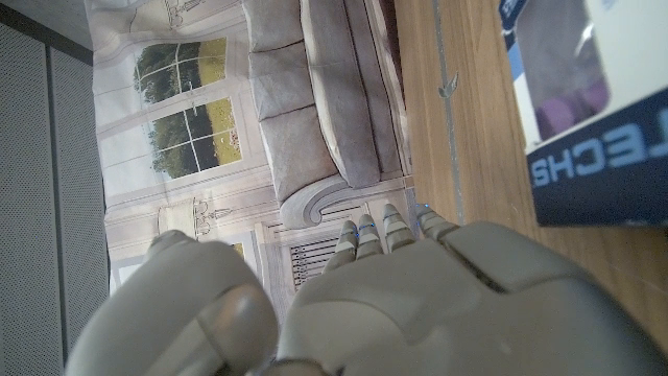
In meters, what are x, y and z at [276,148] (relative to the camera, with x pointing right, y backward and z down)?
(-0.133, -0.580, -0.105)

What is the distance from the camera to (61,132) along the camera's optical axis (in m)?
1.128

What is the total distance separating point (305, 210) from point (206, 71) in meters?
0.425

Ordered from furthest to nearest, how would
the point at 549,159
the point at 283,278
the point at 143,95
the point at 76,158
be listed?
the point at 76,158 → the point at 143,95 → the point at 283,278 → the point at 549,159

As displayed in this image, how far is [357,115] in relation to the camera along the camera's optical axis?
0.555m

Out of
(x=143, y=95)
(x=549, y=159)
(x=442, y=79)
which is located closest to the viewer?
(x=549, y=159)

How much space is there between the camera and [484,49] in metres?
0.178

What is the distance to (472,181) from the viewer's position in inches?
8.84

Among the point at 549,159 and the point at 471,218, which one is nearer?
the point at 549,159

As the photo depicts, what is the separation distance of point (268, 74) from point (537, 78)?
608 millimetres

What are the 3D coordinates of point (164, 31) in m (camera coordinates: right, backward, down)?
(-0.478, -0.674, -0.433)

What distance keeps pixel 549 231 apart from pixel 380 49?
561 millimetres

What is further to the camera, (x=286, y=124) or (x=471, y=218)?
(x=286, y=124)

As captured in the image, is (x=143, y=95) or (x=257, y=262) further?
(x=143, y=95)

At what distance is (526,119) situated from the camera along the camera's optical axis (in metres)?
0.085

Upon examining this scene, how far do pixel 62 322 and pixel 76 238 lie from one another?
1.134ft

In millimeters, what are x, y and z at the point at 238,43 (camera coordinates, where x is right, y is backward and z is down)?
(-252, -645, -385)

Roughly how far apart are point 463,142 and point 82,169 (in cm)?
168.1

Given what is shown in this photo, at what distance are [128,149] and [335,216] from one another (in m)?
0.603

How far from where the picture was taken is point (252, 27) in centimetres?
64.5

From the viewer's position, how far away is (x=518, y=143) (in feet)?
0.493

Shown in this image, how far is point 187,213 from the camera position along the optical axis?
63.0 cm

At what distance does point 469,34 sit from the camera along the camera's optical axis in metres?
0.200
